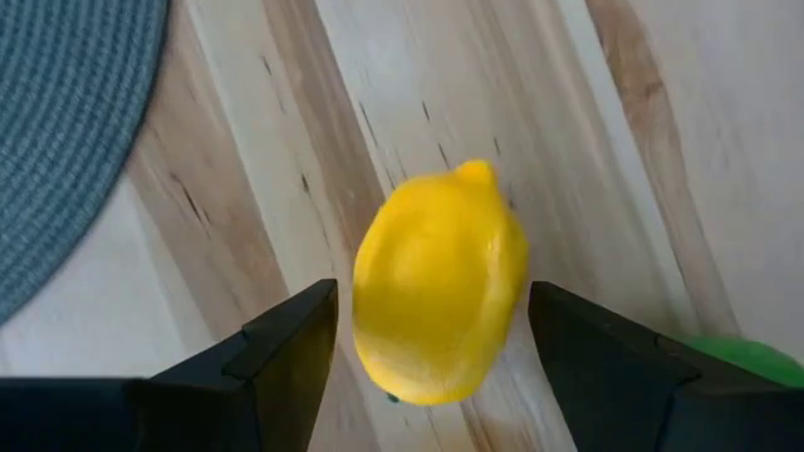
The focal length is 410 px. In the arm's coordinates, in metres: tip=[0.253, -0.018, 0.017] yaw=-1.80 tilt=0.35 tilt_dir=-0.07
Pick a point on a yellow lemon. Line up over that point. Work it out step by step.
Yellow lemon: pixel (439, 283)
Going straight down, the gripper lands at: (442, 300)
Gap right in the image ~ -0.001 m
Gap up in the image ~ 0.006 m
Image right, in the arm's axes = (cos(yaw), sin(yaw)) = (cos(-1.80), sin(-1.80)) = (-0.227, -0.974)
Image up, in the arm's axes = (-sin(yaw), cos(yaw)) = (0.974, -0.227)
Move = gap right * image right + gap up * image up = -0.001 * (-0.227, -0.974) + 0.006 * (0.974, -0.227) = (0.006, 0.000) m
Goal = tip + move = (0.253, -0.018) + (0.006, 0.000) = (0.259, -0.018) m
Distance to move = sqrt(0.006**2 + 0.000**2) = 0.006 m
Lined up before moving (within 0.02 m)? 0.006 < 0.02, so yes
